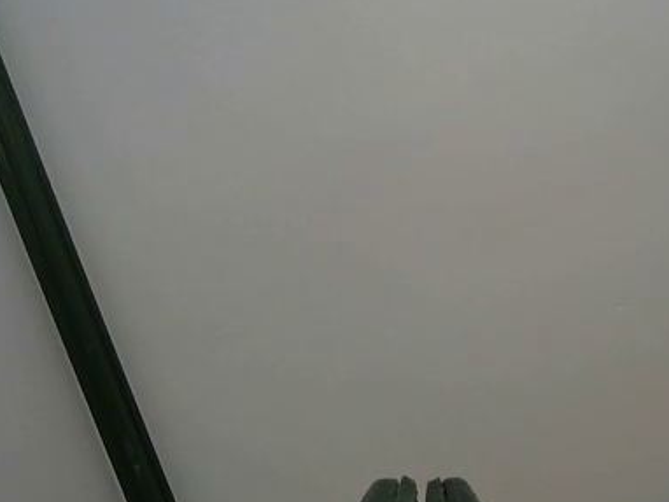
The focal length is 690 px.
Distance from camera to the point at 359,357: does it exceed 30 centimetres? Yes
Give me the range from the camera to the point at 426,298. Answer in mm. 601
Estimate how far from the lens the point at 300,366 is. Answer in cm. 63.0
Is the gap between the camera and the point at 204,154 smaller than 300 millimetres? No
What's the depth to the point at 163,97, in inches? 24.8
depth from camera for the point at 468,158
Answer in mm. 581
